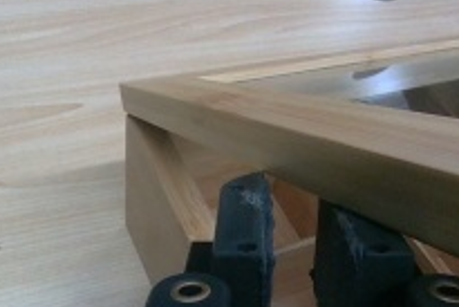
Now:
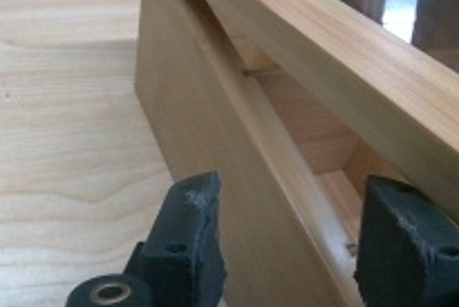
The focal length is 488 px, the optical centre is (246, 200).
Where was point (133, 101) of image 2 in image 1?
[125, 239]
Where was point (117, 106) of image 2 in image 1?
[110, 246]
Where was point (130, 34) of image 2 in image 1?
[118, 157]
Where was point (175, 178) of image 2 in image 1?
out of view
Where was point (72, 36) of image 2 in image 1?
[62, 169]
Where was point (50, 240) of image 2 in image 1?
out of view
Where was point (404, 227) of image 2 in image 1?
on the gripper
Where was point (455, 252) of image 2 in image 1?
on the gripper
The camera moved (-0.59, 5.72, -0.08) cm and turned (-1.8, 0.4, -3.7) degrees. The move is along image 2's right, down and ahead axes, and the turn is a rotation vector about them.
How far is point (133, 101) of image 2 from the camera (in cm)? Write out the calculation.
Same point in image 1: (125, 239)
Lens distortion: small
Without the rotation = (125, 239) rotated by (1.8, -0.4, 3.7) degrees = (120, 216)
Parallax in y = 216 - 101 = 115 px
Pixels from centre = 216 - 200 = 16 px
Depth = (focal length * move down - pixels from centre * move ahead) / parallax = (488 * 5.72 - 16 * (-0.08)) / 115 = (2791.36 - (-1.28)) / 115 = 2792.64 / 115 = 24.3 cm
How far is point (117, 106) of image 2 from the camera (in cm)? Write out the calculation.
Same point in image 1: (110, 246)
Lens distortion: small
Without the rotation = (110, 246) rotated by (1.8, -0.4, 3.7) degrees = (104, 222)
Parallax in y = 222 - 106 = 116 px
Pixels from centre = 222 - 200 = 22 px
Depth = (focal length * move down - pixels from centre * move ahead) / parallax = (488 * 5.72 - 22 * (-0.08)) / 116 = (2791.36 - (-1.76)) / 116 = 2793.12 / 116 = 24.1 cm
